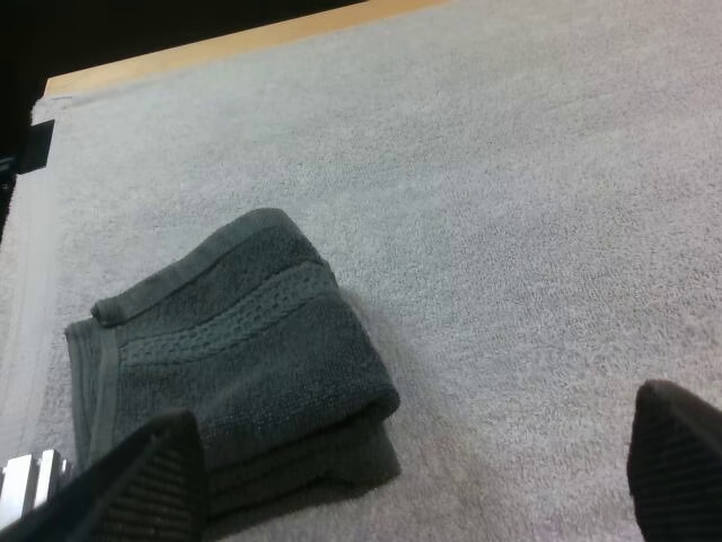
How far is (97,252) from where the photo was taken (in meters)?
0.489

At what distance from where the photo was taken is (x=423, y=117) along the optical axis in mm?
536

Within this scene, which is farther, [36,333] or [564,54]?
[564,54]

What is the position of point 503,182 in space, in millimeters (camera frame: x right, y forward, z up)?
(88, 469, 69)

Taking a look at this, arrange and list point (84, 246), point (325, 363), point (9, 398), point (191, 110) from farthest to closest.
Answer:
point (191, 110), point (84, 246), point (9, 398), point (325, 363)

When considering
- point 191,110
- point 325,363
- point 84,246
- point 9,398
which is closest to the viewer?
point 325,363

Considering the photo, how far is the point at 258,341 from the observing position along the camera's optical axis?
1.077ft

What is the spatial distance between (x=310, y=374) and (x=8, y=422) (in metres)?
0.209

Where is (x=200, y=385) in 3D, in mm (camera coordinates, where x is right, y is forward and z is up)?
(-80, 316, -47)

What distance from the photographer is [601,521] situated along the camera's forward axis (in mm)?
305

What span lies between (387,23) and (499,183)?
0.259 meters

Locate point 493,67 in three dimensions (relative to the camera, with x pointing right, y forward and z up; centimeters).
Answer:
(9.7, 56.7, 17.7)

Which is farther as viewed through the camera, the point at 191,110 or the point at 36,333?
the point at 191,110

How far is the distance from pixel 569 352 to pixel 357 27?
41.6 cm

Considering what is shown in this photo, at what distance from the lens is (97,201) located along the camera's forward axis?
53.1cm

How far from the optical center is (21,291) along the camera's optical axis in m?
0.473

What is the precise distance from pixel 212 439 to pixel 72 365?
4.27 inches

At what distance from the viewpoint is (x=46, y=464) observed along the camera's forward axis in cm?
36.8

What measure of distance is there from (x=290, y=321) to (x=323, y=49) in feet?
1.254

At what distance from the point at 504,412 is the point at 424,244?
0.134 m

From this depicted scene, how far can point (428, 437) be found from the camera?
0.347 m

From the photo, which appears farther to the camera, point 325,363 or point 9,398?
point 9,398

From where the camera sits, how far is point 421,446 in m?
0.344
